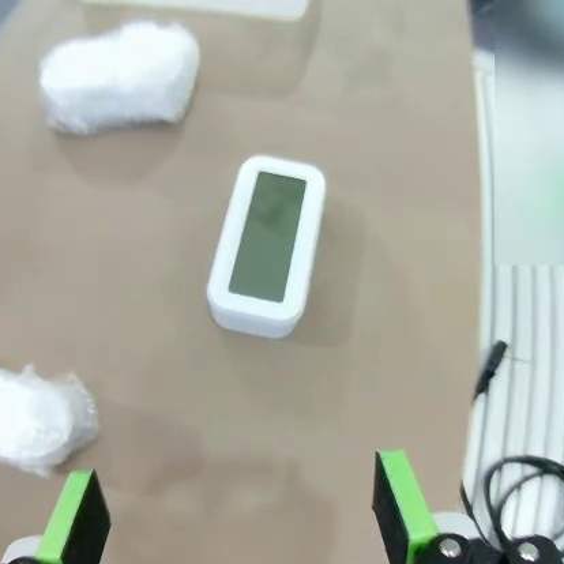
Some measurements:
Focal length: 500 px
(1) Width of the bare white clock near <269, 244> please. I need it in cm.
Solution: 6.9 centimetres.
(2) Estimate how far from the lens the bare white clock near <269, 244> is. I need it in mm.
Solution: 360 millimetres.
